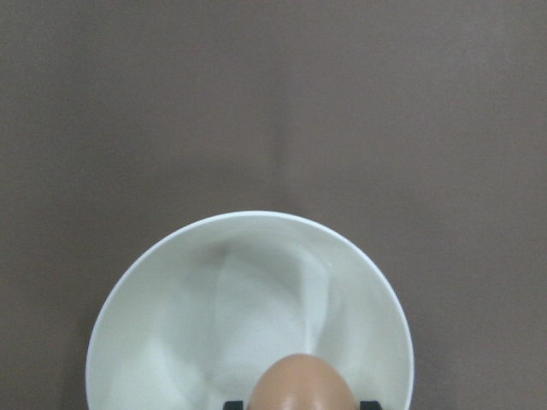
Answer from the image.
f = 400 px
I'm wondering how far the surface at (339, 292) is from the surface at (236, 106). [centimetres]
~10.1 cm
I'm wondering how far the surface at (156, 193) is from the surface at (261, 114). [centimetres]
~6.3 cm
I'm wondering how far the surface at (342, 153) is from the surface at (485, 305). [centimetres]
~10.4 cm
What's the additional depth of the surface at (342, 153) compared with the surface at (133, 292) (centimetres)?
~4.1 cm
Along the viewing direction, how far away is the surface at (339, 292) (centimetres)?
~18.3 cm
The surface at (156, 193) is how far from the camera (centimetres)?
~19.0 cm
